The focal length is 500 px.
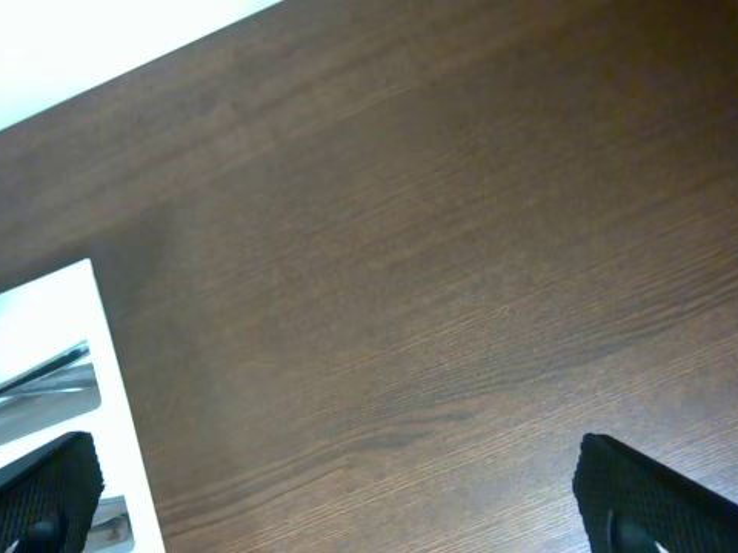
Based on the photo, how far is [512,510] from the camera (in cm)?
36.6

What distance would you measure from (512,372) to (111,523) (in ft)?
1.072

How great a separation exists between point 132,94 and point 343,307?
11.72 inches

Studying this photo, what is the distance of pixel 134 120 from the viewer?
0.461 metres

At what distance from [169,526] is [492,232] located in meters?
0.345

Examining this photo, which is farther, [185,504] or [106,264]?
[106,264]

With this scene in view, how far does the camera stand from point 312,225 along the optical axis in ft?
1.395

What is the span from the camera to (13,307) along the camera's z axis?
1.216 ft

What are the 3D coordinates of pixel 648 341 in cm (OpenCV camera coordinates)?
(20.8, 4.9, 38.8)

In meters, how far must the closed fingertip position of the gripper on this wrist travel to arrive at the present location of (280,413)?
0.311

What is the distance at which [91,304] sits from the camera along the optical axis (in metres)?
0.361

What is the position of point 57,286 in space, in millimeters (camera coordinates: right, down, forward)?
(-244, 8, 371)

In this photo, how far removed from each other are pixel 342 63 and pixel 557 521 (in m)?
0.416

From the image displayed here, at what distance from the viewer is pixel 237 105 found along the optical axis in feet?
1.502

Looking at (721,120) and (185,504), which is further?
(721,120)

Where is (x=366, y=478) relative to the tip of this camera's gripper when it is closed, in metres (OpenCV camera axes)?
(0.005, 0.117, 0.281)

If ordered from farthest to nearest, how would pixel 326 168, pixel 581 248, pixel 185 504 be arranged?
pixel 326 168
pixel 581 248
pixel 185 504

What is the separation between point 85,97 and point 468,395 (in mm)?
453

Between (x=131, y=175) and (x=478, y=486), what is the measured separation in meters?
0.396

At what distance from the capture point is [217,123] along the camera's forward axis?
0.454 meters

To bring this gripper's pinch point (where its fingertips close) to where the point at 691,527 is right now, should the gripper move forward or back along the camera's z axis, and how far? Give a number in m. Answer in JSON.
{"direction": "back", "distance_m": 0.026}

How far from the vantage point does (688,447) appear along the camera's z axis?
37.0 cm

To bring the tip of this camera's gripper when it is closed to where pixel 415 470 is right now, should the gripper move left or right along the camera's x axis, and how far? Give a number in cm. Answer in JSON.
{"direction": "right", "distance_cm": 4.2}

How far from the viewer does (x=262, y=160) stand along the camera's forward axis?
0.443 meters

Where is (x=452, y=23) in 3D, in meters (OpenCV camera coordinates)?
(0.077, -0.234, 0.464)

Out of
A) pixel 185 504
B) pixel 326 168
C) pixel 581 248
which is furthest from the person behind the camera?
pixel 326 168
